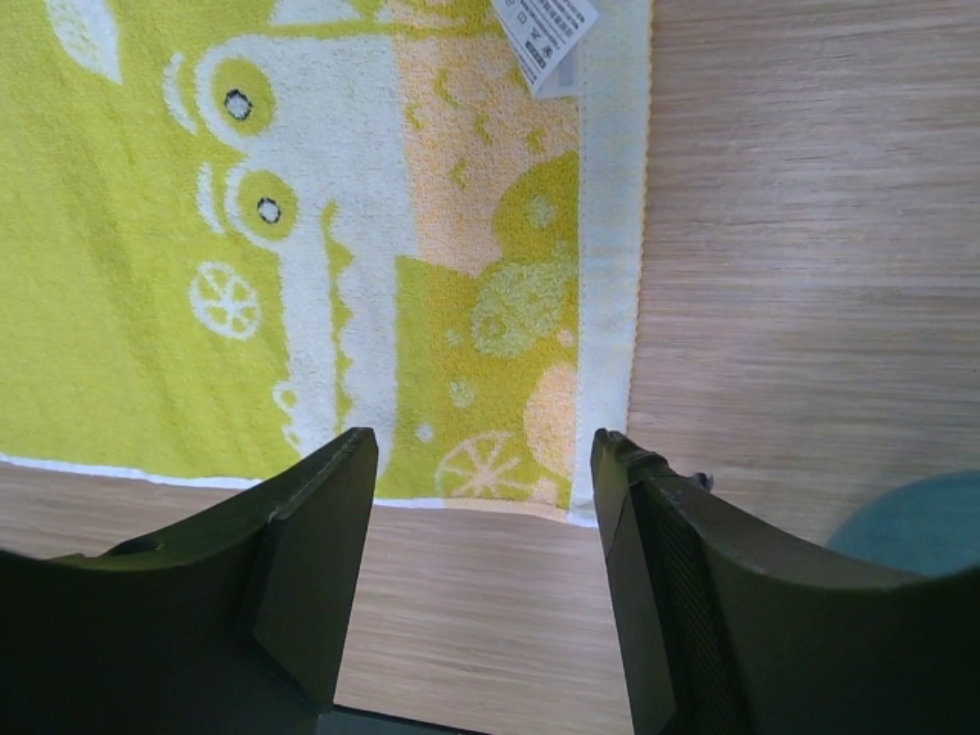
In 3D, how far are the fingertips from the towel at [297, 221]?
0.118 meters

I need to line up with the white label at [542, 29]. How far sideways?
right 0.016 meters

